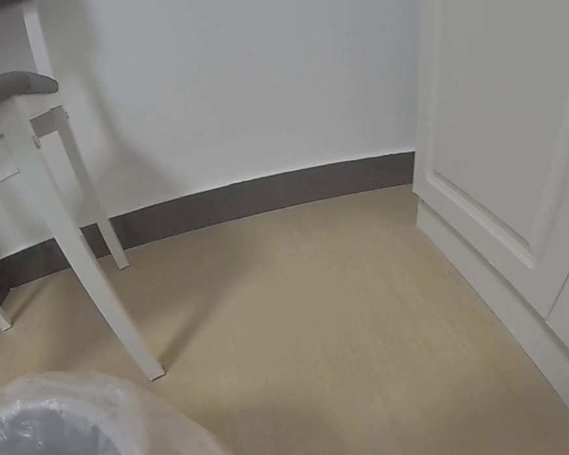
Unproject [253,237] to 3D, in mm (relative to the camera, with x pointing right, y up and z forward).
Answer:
(-71, -21, 790)

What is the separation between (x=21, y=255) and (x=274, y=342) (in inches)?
29.33

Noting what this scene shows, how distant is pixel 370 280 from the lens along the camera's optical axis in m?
0.60

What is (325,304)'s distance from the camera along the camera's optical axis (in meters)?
0.56

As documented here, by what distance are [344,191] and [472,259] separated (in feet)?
1.42

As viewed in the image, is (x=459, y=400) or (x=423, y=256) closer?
(x=459, y=400)

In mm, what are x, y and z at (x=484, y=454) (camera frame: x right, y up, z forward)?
(237, -259, 295)

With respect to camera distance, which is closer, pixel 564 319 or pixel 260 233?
pixel 564 319

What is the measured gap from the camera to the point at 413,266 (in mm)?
617

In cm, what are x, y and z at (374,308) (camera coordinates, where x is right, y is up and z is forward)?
(14.9, -13.1, 53.8)

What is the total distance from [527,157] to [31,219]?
1.00 m

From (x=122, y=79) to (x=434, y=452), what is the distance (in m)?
0.86

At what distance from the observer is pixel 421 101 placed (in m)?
0.59

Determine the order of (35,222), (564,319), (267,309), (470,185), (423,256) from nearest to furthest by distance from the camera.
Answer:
(564,319) → (470,185) → (267,309) → (423,256) → (35,222)

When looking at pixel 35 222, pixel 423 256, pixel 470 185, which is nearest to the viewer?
pixel 470 185

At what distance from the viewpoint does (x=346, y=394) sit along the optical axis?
1.337 feet

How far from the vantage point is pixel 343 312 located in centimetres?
54.0

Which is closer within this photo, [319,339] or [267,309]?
[319,339]

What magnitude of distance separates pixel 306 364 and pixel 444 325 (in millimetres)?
230

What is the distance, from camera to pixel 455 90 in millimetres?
481

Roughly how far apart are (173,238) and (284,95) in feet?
1.41

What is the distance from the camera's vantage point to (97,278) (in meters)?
0.38

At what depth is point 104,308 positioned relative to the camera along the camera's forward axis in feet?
1.32
